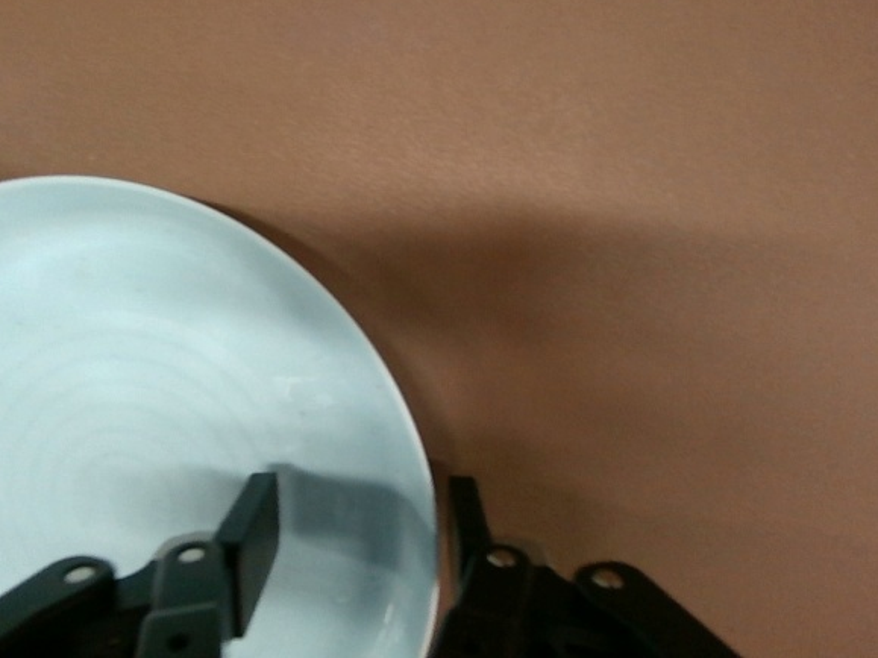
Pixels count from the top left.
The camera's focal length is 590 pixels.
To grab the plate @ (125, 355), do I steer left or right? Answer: left
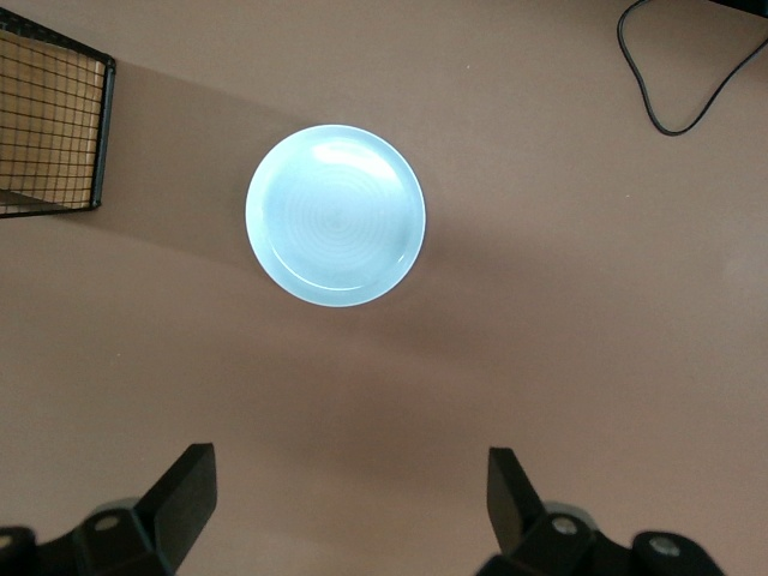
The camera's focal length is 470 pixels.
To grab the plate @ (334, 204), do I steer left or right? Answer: left
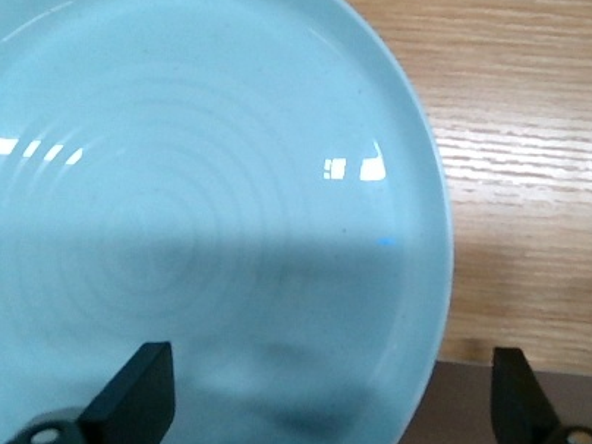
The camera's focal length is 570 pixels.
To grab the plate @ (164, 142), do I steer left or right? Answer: left
